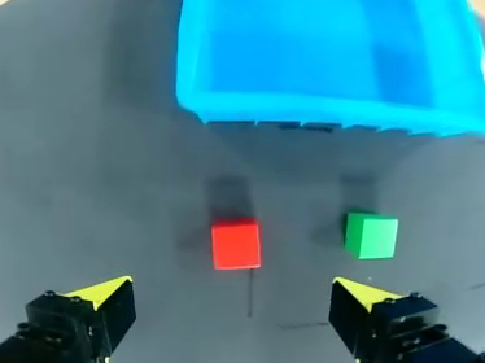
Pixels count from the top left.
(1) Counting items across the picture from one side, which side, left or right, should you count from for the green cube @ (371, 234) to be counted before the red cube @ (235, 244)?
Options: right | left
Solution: right
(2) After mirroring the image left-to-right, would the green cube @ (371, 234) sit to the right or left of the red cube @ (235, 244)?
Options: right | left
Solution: left
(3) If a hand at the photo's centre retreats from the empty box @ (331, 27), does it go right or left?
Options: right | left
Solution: left
